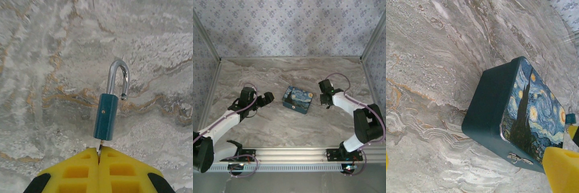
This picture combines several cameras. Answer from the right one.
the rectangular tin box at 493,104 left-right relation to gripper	right
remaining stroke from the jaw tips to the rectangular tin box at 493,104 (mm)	110
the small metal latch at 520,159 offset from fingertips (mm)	right 82; down 104; forward 92
